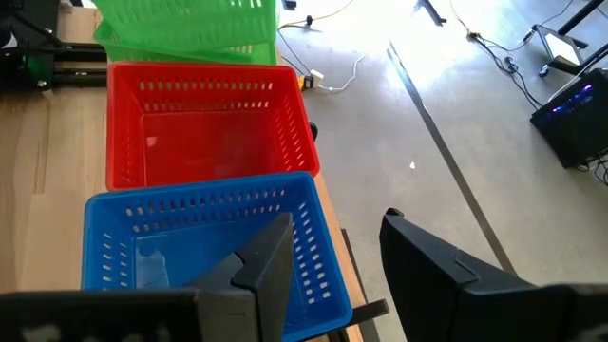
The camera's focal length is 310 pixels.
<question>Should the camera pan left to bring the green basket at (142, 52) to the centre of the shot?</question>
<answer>Yes.</answer>
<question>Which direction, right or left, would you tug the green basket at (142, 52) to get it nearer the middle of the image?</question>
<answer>Right.</answer>
